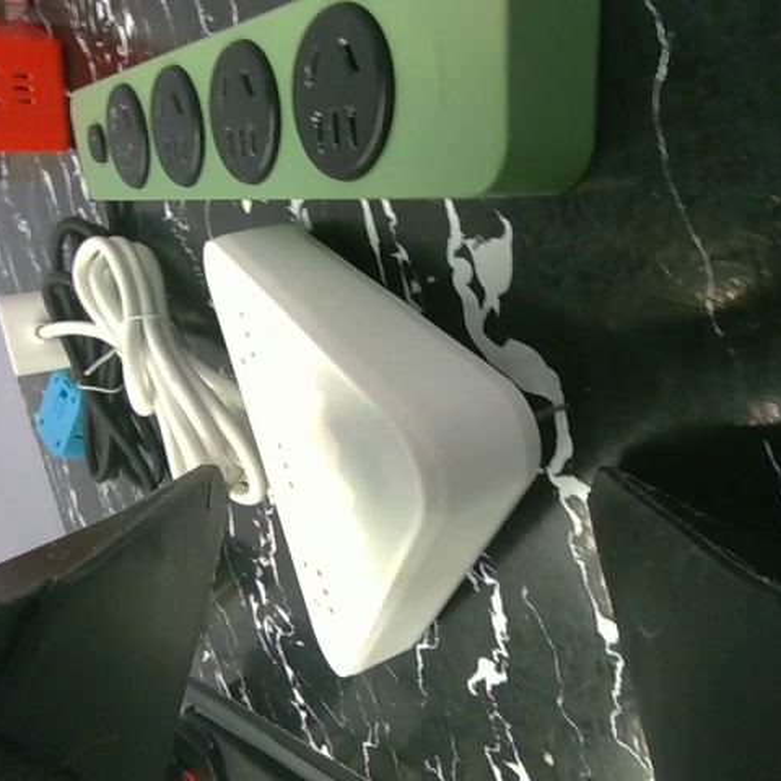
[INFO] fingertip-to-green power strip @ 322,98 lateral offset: left: 1.9 cm
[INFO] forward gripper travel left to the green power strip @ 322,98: 6.5 cm
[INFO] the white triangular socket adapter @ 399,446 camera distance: 12.5 cm
